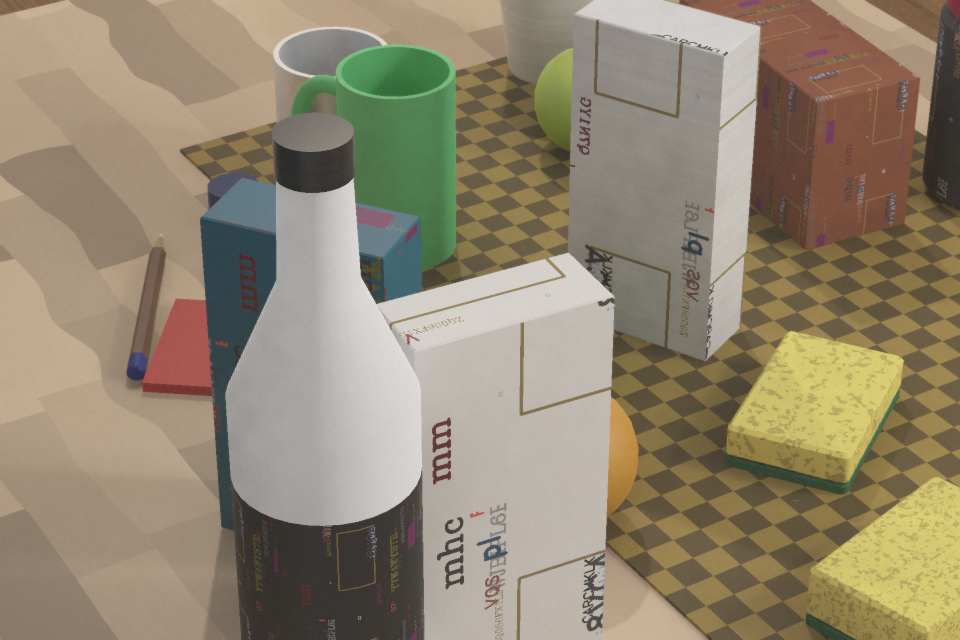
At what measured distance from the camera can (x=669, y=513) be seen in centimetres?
119.8

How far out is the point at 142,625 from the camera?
44.47 inches

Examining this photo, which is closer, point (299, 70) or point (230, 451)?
point (230, 451)

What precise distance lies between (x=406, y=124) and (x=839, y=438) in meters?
0.30

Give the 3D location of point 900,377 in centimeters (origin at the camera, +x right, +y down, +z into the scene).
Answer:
(21.7, 3.0, 127.2)

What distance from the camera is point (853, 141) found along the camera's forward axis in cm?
137.9

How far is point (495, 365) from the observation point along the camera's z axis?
1.01 metres

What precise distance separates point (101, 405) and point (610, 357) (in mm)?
350

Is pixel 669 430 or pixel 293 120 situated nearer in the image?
pixel 293 120

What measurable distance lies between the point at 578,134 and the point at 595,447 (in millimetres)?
273

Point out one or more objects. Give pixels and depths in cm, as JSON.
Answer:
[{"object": "box", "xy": [664, 166], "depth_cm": 126.3}, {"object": "sponge", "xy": [814, 412], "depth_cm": 122.7}]

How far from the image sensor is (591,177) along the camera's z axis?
50.92 inches

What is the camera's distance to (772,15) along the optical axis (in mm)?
1444

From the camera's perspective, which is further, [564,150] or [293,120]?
[564,150]

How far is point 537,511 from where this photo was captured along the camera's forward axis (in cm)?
106.1

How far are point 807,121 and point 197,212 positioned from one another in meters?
0.36

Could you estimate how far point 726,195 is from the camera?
126.5 centimetres

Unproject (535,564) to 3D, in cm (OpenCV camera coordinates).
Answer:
(2.4, 10.7, 107.6)
